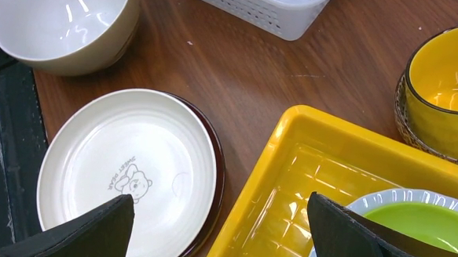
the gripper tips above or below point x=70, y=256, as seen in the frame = above
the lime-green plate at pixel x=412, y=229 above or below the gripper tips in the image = below
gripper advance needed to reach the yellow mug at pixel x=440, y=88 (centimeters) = 16
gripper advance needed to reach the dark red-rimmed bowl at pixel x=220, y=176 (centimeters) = 10
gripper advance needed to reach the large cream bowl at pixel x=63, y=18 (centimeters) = 34
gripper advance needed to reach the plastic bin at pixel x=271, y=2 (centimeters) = 22
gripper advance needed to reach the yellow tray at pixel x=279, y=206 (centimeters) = 9
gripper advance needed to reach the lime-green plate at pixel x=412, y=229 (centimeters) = 4
